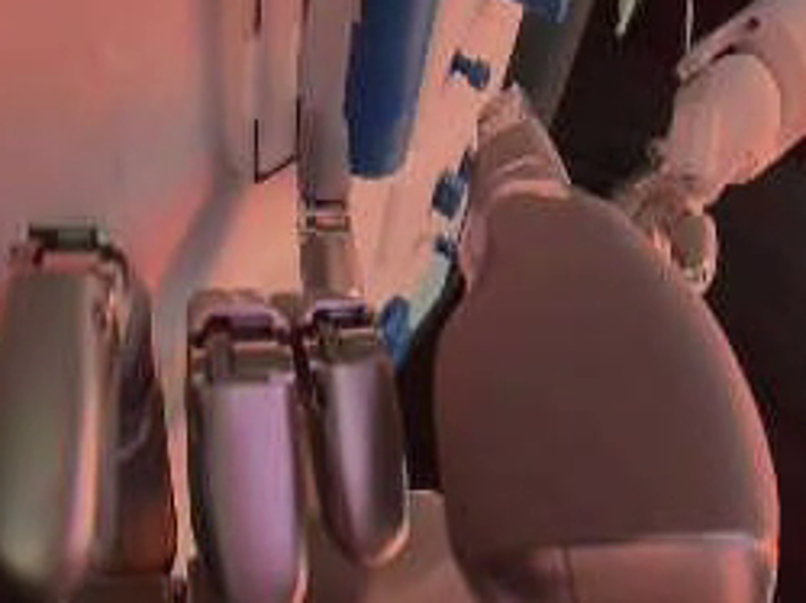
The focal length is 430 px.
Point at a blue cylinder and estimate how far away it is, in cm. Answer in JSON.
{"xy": [388, 46], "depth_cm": 12.7}
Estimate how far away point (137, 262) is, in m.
0.108
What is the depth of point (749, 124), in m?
0.309
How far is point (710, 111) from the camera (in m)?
0.326
